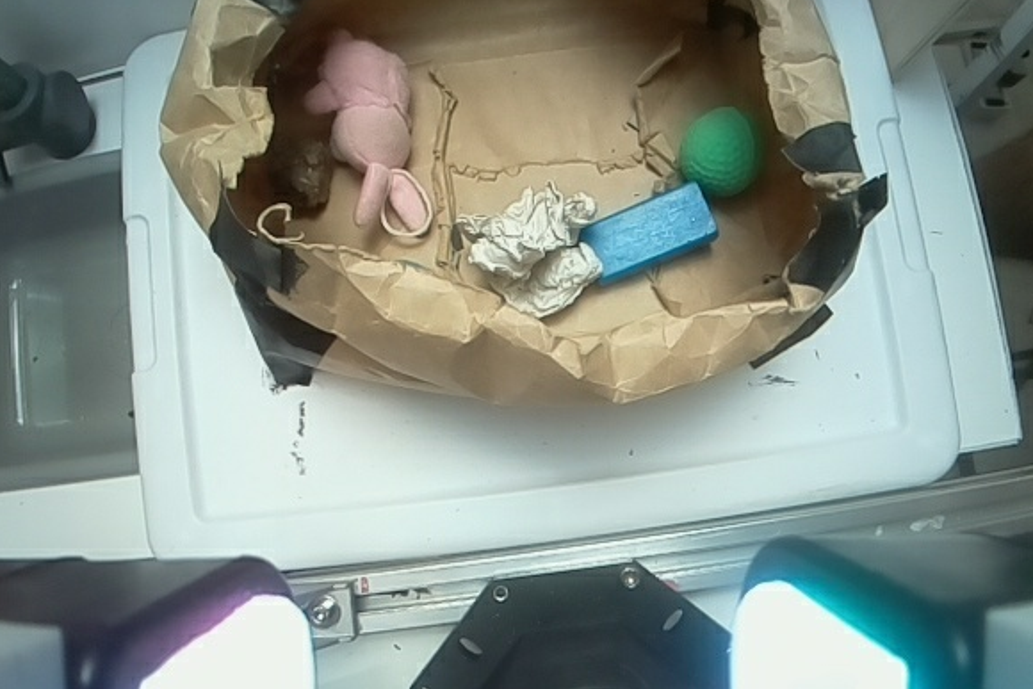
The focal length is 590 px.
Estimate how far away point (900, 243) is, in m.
0.290
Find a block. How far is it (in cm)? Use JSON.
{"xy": [670, 225], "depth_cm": 27.6}
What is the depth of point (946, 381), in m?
0.285
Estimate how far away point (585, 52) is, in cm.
30.1
